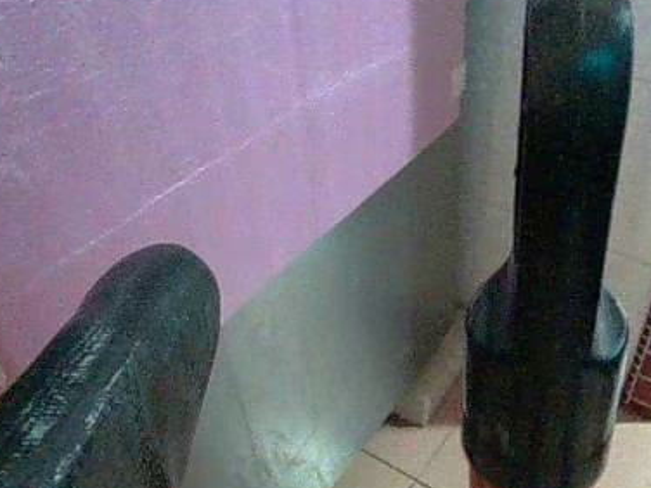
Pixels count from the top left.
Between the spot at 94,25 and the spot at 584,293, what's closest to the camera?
spot at 584,293

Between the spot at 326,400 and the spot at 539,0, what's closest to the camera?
spot at 539,0

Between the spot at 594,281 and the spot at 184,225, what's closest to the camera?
spot at 594,281

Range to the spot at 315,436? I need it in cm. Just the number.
79.7

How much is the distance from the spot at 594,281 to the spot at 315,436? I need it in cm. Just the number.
75.1

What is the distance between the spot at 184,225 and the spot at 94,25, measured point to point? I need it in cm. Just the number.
14.6

